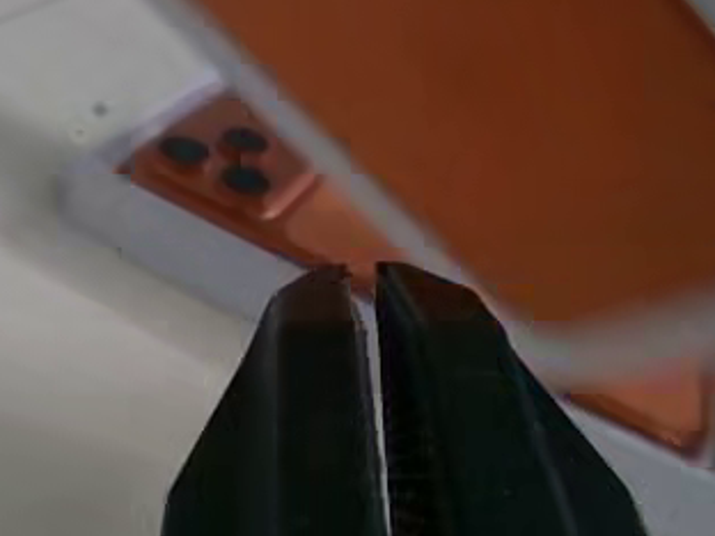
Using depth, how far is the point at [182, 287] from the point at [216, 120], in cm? 5.3 cm
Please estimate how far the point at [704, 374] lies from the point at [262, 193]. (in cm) 11.8 cm
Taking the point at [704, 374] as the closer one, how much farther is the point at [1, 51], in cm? 5.7 cm
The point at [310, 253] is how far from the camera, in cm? 22.0 cm
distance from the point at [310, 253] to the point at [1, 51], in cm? 14.2 cm
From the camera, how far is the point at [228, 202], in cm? 22.5 cm
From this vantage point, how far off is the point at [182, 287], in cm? 22.7 cm
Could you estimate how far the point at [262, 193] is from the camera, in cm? 23.1 cm
